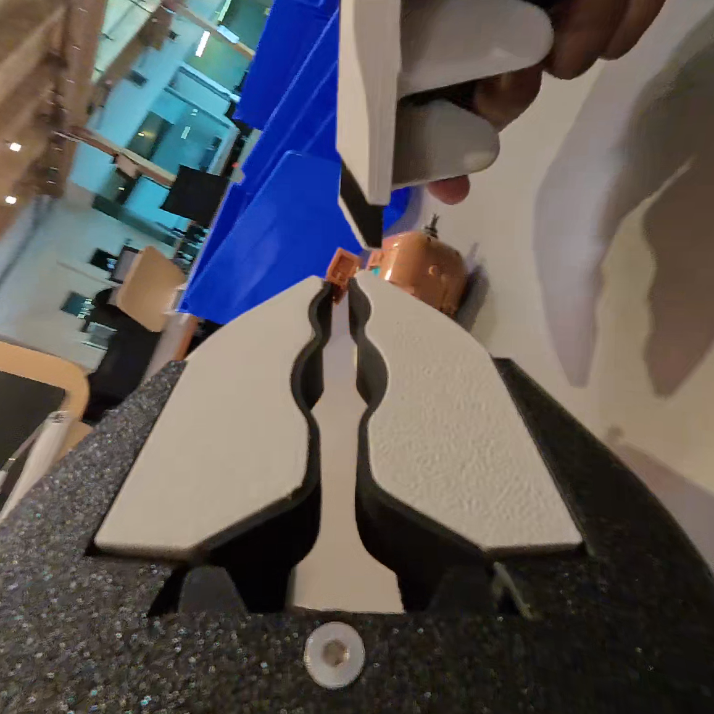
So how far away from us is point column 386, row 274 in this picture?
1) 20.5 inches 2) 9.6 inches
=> 2) 9.6 inches
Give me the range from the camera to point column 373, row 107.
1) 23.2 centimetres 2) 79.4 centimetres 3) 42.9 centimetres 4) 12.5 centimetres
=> 4) 12.5 centimetres
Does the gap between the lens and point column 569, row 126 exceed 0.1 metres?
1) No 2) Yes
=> 2) Yes
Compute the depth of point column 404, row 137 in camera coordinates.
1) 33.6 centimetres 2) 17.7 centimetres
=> 2) 17.7 centimetres
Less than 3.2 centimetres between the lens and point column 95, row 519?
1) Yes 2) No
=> 2) No
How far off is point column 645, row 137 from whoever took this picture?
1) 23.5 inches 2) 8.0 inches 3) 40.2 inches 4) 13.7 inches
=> 2) 8.0 inches
